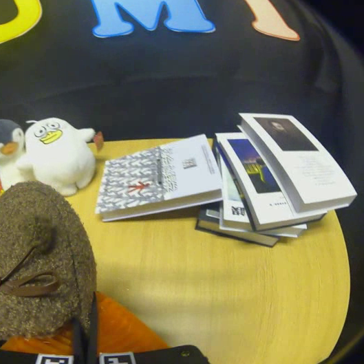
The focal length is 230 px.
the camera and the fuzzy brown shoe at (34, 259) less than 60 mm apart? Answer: no
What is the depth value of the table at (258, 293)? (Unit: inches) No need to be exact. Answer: 14 in
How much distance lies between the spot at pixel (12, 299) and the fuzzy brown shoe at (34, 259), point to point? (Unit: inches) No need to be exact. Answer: 1 in
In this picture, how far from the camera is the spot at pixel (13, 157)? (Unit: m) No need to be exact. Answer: 0.38 m
